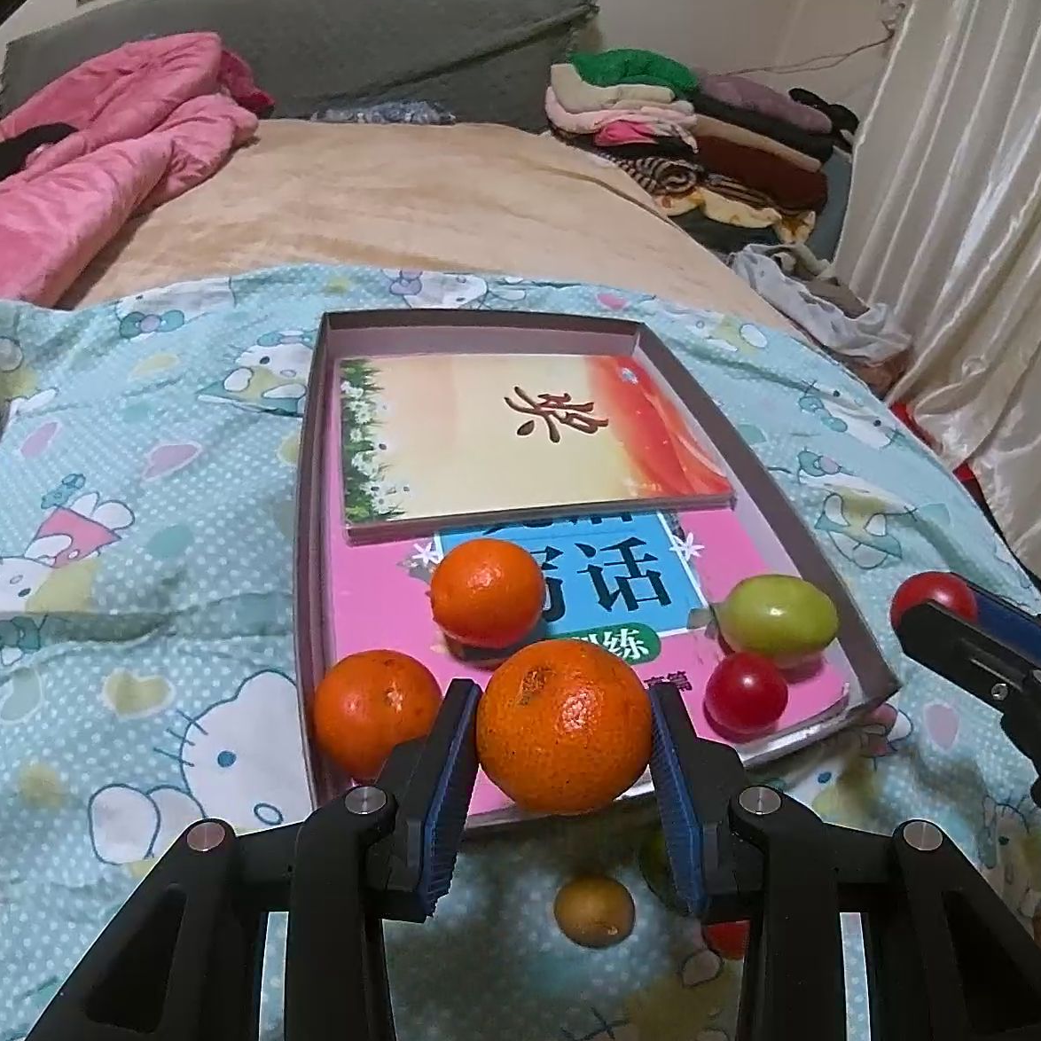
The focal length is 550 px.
Operator: Ignore everything else; how wide is the orange @ (x=562, y=715)? A rough figure will do.
Robot: Roughly 4 centimeters
Operator: Measure the straight-line distance from the orange @ (x=562, y=715) to the red tomato @ (x=745, y=699). A rough figure will do.
Robot: Roughly 11 centimeters
Operator: Which is nearest the camera out of the blue cartoon-print bedspread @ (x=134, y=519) and the orange @ (x=562, y=715)?
Robot: The orange
